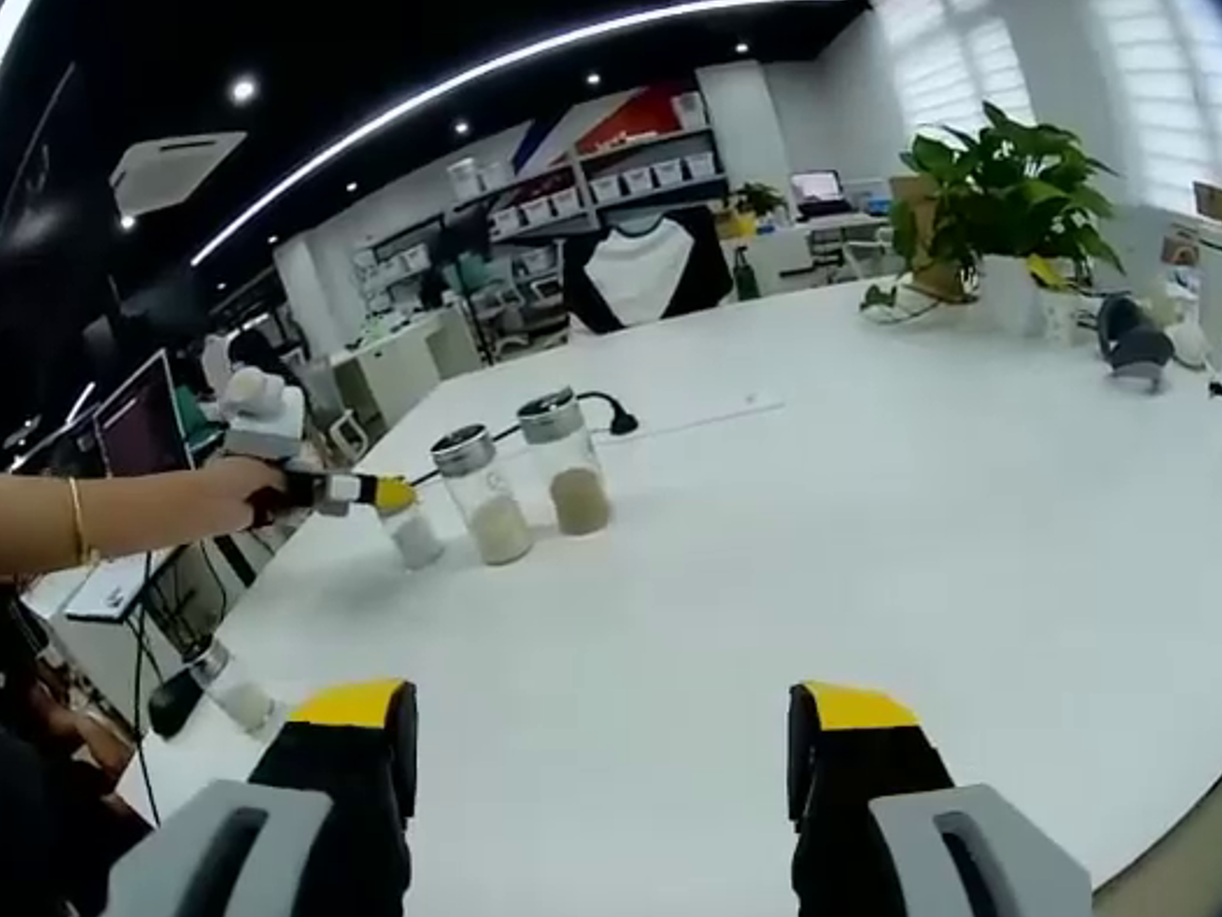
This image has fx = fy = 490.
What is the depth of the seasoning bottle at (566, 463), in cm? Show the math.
Physical size ≈ 4.9 cm
Edge pixels: (542, 472), (595, 454)
Size in the image = √((595 − 542)² + (472 − 454)²) = 56 px
Distance from the camera = focal length × physical size / size in the image = 490 × 4.9 / 56 = 42.9 cm
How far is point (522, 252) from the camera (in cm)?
483.6
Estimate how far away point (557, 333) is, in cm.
456.4
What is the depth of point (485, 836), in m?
0.212
